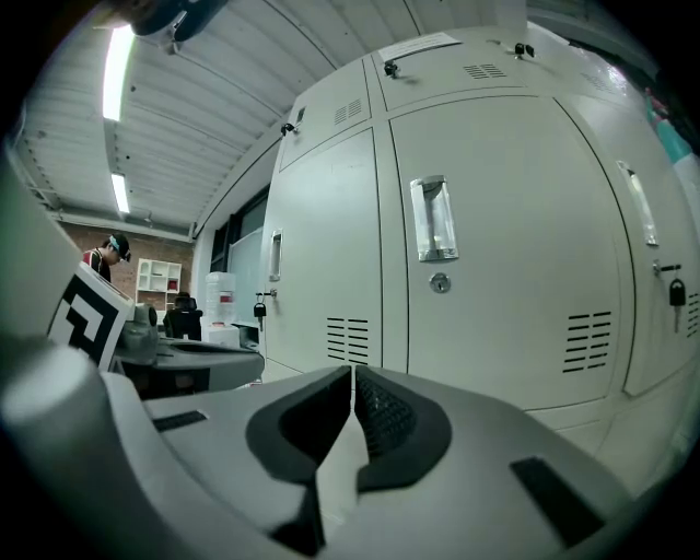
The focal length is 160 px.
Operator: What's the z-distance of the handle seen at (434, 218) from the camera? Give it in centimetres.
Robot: 16.6 cm
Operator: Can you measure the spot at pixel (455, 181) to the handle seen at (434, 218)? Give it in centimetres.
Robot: 5.4 cm
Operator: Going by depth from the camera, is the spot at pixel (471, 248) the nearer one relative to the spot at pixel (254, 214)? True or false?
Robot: true
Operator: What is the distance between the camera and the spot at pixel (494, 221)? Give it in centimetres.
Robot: 13.2 cm
